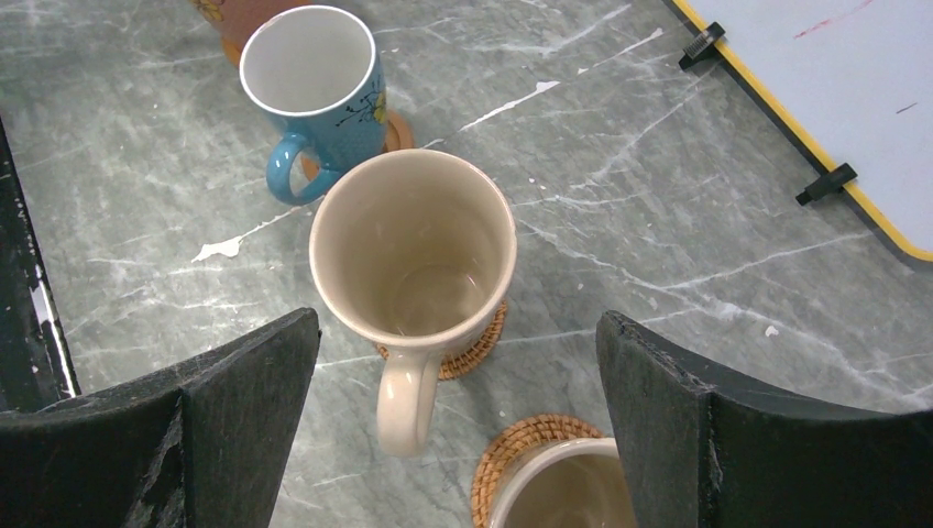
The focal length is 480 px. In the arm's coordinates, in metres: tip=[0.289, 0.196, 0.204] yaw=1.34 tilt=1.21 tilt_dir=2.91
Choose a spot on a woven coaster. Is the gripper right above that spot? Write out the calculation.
Woven coaster: pixel (539, 429)
Going straight down, the gripper lands at: (468, 382)
Gap right in the picture ≈ 0.048 m
Gap up in the picture ≈ -0.031 m
Picture right, in the arm's axes = (cos(yaw), sin(yaw)) = (cos(1.34), sin(1.34)) = (0.229, 0.973)
Picture up, in the arm's axes = (-sin(yaw), cos(yaw)) = (-0.973, 0.229)
Move = gap right × picture right + gap up × picture up = 0.048 × (0.229, 0.973) + (-0.031) × (-0.973, 0.229) = (0.041, 0.040) m
New position = tip + move = (0.289, 0.196) + (0.041, 0.040) = (0.330, 0.236) m
Distance to move = √(0.041² + 0.040²) = 0.057 m
Lined up (within 0.02 m)? 0.057 ≥ 0.02, so no
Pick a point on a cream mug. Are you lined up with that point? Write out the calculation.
Cream mug: pixel (413, 252)
Going straight down, the gripper lands at: (468, 382)
Gap right in the picture ≈ -0.034 m
Gap up in the picture ≈ 0.075 m
Picture right, in the arm's axes = (cos(yaw), sin(yaw)) = (cos(1.34), sin(1.34)) = (0.229, 0.973)
Picture up, in the arm's axes = (-sin(yaw), cos(yaw)) = (-0.973, 0.229)
Move = gap right × picture right + gap up × picture up = -0.034 × (0.229, 0.973) + 0.075 × (-0.973, 0.229) = (-0.081, -0.016) m
New position = tip + move = (0.289, 0.196) + (-0.081, -0.016) = (0.208, 0.180) m
Distance to move = √((-0.081)² + (-0.016)²) = 0.083 m
Lined up (within 0.02 m)? 0.083 ≥ 0.02, so no
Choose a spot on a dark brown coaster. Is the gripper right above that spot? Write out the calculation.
Dark brown coaster: pixel (399, 138)
Going straight down, the gripper lands at: (468, 382)
Gap right in the picture ≈ -0.057 m
Gap up in the picture ≈ 0.193 m
Picture right, in the arm's axes = (cos(yaw), sin(yaw)) = (cos(1.34), sin(1.34)) = (0.229, 0.973)
Picture up, in the arm's axes = (-sin(yaw), cos(yaw)) = (-0.973, 0.229)
Move = gap right × picture right + gap up × picture up = -0.057 × (0.229, 0.973) + 0.193 × (-0.973, 0.229) = (-0.201, -0.011) m
New position = tip + move = (0.289, 0.196) + (-0.201, -0.011) = (0.088, 0.185) m
Distance to move = √((-0.201)² + (-0.011)²) = 0.201 m
Lined up (within 0.02 m)? 0.201 ≥ 0.02, so no
